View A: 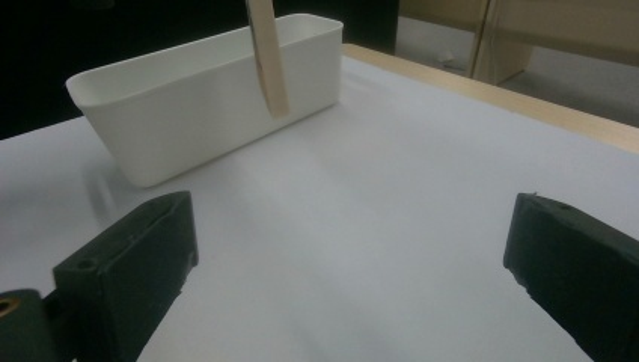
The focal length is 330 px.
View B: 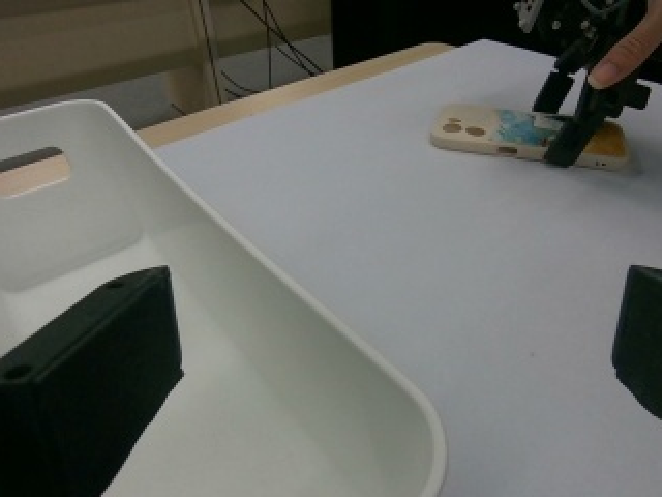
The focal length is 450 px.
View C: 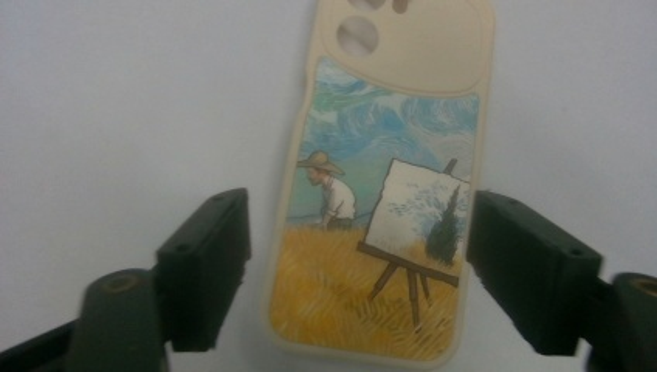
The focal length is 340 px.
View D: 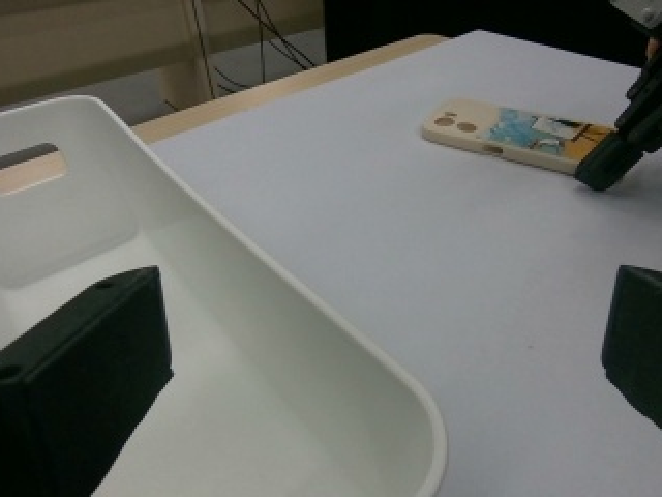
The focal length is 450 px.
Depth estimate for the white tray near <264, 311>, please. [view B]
7.0 in
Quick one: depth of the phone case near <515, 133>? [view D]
15.0 in
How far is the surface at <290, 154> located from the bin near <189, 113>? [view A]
4.2 in
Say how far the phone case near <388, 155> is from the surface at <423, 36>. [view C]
2.3 in
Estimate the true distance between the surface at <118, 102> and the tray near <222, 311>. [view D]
90.8 in
